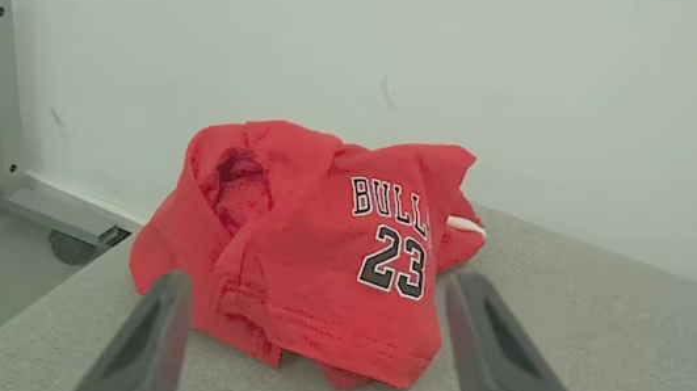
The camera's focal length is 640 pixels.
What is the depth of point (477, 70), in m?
0.638
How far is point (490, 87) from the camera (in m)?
0.639
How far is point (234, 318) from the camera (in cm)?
31.0
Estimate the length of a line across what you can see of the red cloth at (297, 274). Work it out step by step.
Physical size: about 11.7 cm
Opposite edges: (269, 364), (339, 141)
Size in the image = sqrt((339 - 269)^2 + (364 - 141)^2) = 234 px
